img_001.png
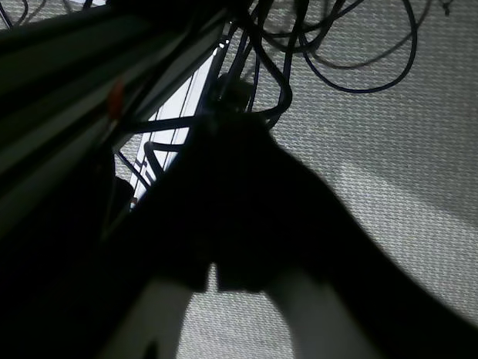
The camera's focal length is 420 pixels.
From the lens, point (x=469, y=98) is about 19.3 inches away.
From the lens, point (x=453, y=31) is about 18.2 inches away.
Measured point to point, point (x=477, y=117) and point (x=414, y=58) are 4.1 inches apart.
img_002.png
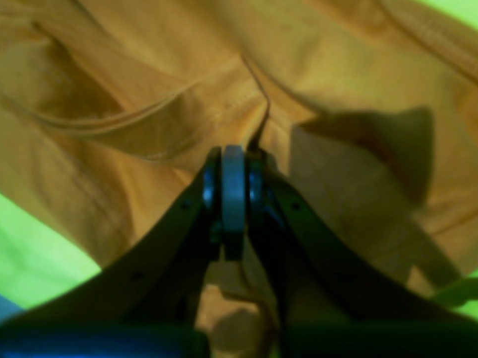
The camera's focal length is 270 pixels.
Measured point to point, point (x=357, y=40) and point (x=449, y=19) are 1.4 inches apart.
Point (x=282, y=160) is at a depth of 5.0 inches.
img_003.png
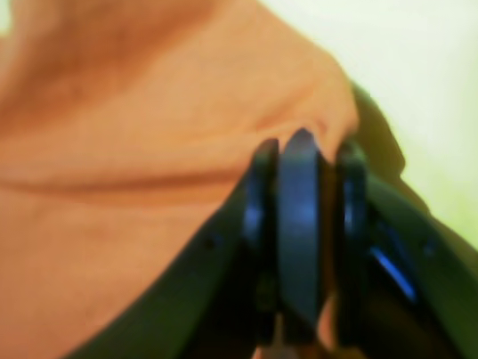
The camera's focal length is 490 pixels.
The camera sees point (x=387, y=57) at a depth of 5.8 inches.
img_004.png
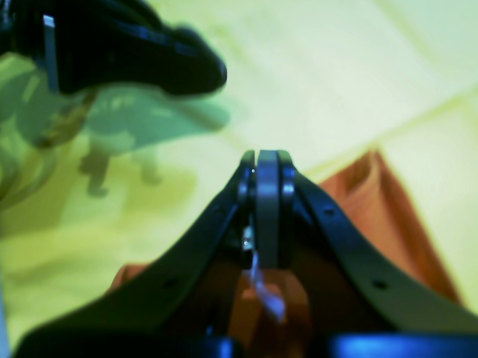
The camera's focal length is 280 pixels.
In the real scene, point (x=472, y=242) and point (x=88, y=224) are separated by 11.8 inches, point to point.
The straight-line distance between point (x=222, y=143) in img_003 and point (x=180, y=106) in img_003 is 0.7 inches.
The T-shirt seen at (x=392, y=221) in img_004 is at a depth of 7.8 inches.
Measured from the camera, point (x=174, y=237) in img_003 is 5.5 inches away.
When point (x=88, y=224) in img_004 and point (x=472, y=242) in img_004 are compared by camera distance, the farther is point (x=88, y=224) in img_004.
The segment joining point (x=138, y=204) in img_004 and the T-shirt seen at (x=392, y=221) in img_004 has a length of 8.0 inches.
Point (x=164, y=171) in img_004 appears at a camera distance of 9.8 inches.
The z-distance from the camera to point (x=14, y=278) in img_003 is 6.1 inches.
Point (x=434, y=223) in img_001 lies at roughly 22.6 inches from the camera.
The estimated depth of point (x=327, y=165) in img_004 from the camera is 8.7 inches.
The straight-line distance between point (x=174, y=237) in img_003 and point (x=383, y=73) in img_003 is 3.1 inches.
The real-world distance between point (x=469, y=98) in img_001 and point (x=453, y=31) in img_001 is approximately 3.2 inches.
